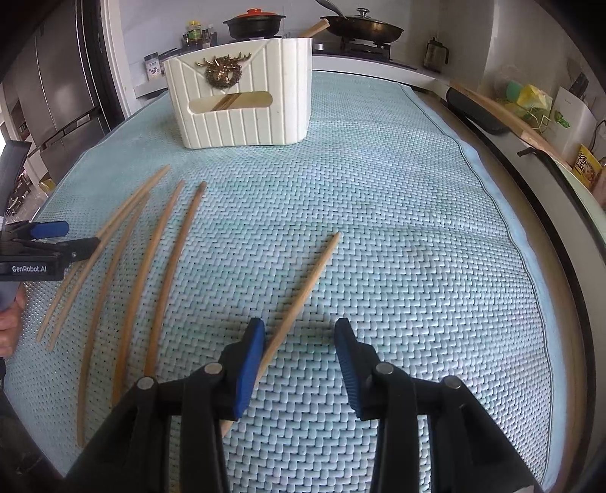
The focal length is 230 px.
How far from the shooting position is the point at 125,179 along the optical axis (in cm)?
22.5

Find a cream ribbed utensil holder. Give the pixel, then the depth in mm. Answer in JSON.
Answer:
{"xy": [242, 102], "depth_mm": 202}

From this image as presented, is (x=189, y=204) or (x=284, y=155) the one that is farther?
(x=284, y=155)

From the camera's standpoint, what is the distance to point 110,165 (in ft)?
0.839

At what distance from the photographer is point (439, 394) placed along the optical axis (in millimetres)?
62

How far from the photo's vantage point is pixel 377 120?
11.90 inches

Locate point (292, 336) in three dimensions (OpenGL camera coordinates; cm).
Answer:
(-0.4, -4.1, -12.6)

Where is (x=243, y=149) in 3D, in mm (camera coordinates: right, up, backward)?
(-64, 129, -239)

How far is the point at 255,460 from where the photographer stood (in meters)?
0.085

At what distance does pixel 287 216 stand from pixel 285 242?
0.089 feet

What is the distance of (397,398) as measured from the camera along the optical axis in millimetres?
60

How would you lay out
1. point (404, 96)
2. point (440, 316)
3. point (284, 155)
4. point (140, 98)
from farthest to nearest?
1. point (140, 98)
2. point (404, 96)
3. point (284, 155)
4. point (440, 316)

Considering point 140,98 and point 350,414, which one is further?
point 140,98

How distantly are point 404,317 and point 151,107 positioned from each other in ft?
2.375

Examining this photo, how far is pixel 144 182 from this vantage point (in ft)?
0.706

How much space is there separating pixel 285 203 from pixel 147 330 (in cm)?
14.2

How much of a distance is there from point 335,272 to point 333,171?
10.9 centimetres

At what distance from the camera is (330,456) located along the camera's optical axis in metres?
0.087
